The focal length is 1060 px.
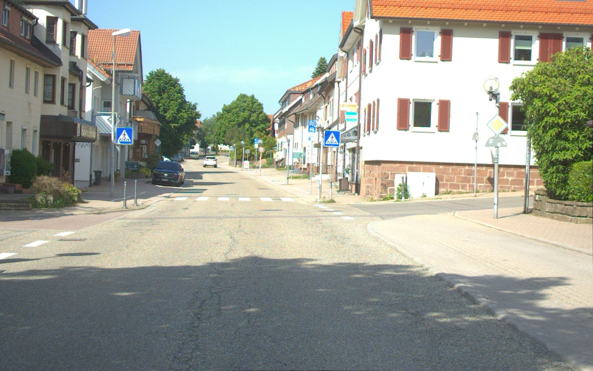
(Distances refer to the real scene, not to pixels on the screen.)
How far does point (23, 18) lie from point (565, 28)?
897 inches

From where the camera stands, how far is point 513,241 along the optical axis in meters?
21.1

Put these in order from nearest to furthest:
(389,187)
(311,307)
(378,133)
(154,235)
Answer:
(311,307)
(154,235)
(389,187)
(378,133)

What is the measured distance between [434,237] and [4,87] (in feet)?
77.9

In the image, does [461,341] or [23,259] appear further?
[23,259]

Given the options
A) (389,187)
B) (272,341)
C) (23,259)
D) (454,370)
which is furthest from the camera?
(389,187)

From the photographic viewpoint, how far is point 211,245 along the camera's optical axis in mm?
19466

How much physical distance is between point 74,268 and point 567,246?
372 inches

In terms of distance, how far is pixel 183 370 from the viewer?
793 cm

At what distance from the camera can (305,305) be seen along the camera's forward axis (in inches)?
454

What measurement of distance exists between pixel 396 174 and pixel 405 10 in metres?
6.59

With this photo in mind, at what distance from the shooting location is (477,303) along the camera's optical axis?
11.8 m

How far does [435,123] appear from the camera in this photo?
4729 cm

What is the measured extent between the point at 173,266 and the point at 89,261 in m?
1.65

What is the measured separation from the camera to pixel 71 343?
9.09 metres

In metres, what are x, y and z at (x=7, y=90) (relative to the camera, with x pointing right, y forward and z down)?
(-11.11, 40.93, -3.51)

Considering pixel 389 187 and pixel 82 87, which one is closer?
pixel 389 187

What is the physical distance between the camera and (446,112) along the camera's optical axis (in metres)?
43.0

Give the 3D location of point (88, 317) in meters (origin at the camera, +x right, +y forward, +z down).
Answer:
(-2.05, 10.55, 1.35)

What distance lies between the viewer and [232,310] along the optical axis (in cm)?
1114

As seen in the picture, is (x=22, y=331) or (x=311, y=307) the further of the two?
(x=311, y=307)

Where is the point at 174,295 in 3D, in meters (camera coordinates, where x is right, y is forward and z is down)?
(-1.38, 12.20, 1.30)

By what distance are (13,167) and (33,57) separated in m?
5.87
